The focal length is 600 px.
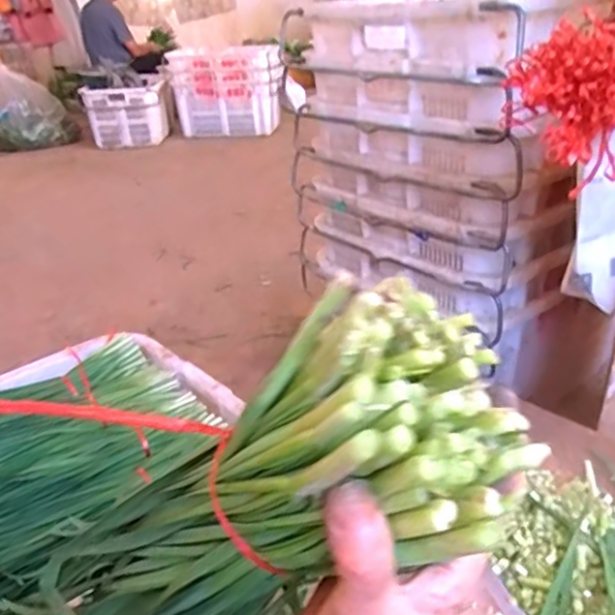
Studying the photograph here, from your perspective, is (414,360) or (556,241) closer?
(414,360)

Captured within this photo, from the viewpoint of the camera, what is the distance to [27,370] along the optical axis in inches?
36.93

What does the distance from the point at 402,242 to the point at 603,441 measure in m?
0.50

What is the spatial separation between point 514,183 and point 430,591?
0.72 metres

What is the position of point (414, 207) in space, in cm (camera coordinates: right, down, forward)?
(18.0, -16.8, 100.5)

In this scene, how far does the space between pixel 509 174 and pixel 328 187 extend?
15.68 inches

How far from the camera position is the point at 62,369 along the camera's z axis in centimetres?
93.3

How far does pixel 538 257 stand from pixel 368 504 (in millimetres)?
903

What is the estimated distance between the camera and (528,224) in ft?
3.08

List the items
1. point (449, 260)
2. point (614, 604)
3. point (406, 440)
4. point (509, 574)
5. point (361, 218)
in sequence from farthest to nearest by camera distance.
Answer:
point (361, 218) → point (449, 260) → point (509, 574) → point (614, 604) → point (406, 440)

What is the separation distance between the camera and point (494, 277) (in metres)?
0.95

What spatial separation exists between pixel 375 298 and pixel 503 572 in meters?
0.42

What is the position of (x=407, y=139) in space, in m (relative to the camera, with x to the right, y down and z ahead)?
(0.160, -0.269, 0.959)

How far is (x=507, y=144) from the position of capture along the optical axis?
0.84 meters

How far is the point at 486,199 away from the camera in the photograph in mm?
870

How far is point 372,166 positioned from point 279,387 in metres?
0.88

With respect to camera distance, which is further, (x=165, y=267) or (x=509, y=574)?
(x=165, y=267)

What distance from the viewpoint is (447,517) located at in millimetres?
194

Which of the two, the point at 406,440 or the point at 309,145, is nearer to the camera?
the point at 406,440

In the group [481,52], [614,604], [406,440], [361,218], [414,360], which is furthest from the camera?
[361,218]

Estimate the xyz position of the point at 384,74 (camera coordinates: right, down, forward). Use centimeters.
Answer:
(11.8, -35.9, 92.2)

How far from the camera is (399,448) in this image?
0.631 feet

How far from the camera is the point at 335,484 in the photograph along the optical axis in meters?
0.20
